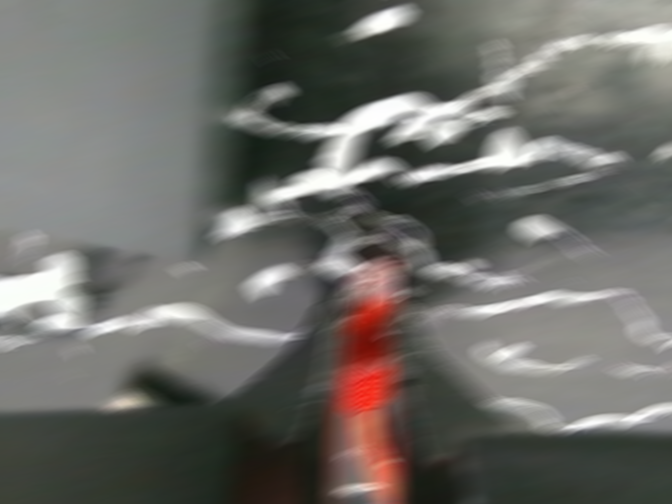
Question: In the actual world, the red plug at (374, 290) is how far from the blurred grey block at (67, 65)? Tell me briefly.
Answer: Around 7.8 centimeters.

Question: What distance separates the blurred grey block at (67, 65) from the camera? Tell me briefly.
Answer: 10.5 centimeters from the camera.

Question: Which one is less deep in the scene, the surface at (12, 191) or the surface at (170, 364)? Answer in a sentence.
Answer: That would be the surface at (12, 191).

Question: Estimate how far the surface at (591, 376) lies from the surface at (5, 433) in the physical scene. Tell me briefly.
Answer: Roughly 15.1 centimeters.

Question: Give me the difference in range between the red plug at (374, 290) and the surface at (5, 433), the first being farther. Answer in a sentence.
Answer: The red plug at (374, 290) is farther by 10.3 centimeters.

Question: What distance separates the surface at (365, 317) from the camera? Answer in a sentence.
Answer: It's about 13.9 centimeters away.

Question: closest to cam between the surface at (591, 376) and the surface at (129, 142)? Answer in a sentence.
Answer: The closer one is the surface at (129, 142).

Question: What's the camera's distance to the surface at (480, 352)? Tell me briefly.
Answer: Close to 15.4 centimeters.

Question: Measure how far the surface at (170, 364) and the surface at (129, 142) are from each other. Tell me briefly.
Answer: Somewhere around 7.9 centimeters.

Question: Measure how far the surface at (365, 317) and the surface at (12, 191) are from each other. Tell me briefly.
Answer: About 7.9 centimeters.

